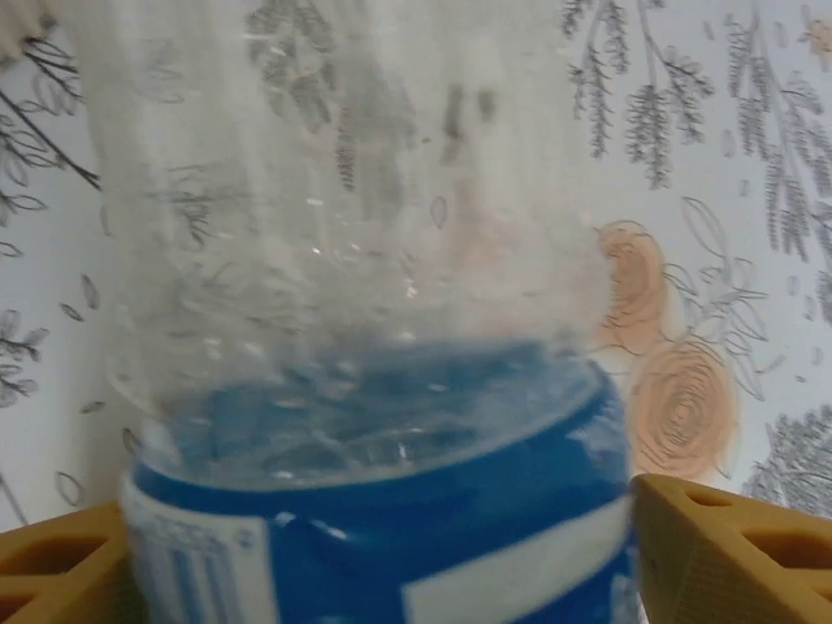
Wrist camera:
How much space is there between your fingertips and the blue label at (377, 390)? -> 22 mm
